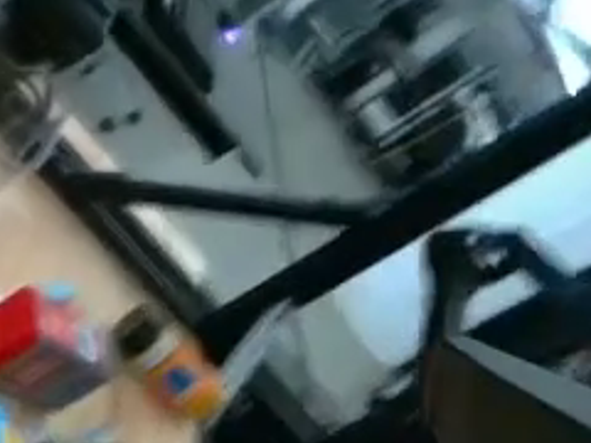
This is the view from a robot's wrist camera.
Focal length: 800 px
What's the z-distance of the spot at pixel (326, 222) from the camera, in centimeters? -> 80.6 cm
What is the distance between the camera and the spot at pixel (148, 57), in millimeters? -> 1195 mm
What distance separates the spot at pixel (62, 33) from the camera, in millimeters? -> 687 mm
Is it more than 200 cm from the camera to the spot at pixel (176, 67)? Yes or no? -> no
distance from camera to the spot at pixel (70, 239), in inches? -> 29.0 in
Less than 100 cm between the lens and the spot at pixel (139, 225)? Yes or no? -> yes
